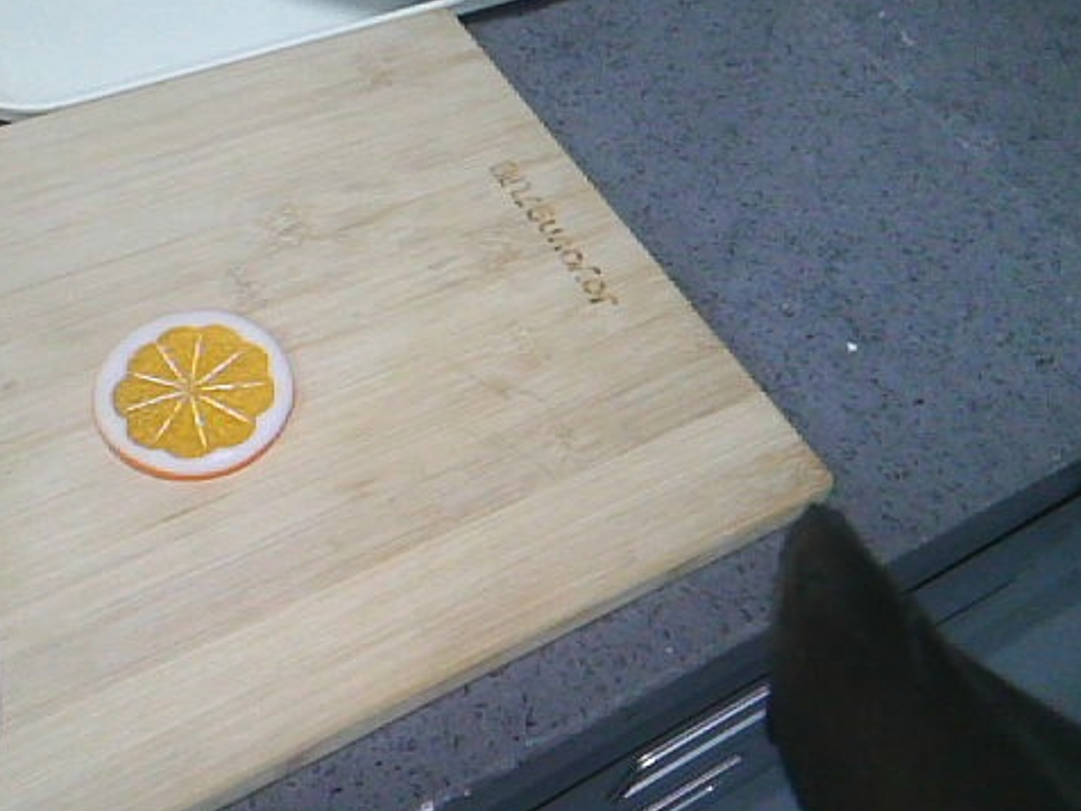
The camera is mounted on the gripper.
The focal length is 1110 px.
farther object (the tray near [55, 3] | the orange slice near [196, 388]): The tray
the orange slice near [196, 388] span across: 56 millimetres
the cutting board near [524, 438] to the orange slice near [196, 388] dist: 97 millimetres
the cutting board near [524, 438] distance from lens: 327 millimetres
